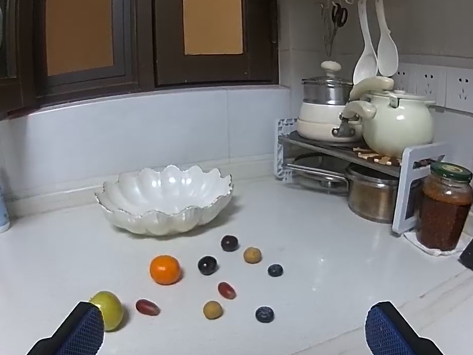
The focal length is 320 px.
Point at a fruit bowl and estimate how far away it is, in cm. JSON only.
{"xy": [148, 201], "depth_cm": 71.7}
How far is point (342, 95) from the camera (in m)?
0.660
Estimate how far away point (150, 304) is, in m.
0.385
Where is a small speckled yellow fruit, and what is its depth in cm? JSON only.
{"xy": [107, 301], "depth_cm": 34.6}
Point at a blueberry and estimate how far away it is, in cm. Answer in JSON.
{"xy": [208, 264], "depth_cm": 46.3}
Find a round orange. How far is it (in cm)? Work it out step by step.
Position in the image: (165, 269)
Opposite edges: (149, 270), (181, 270)
Size in pixels = 181 − 149 = 32 px
Physical size ≈ 4.6 cm
Distance from the camera = focal length × physical size / size in pixels = 320 × 4.6 / 32 = 46.0 cm
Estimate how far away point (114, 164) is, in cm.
75.0
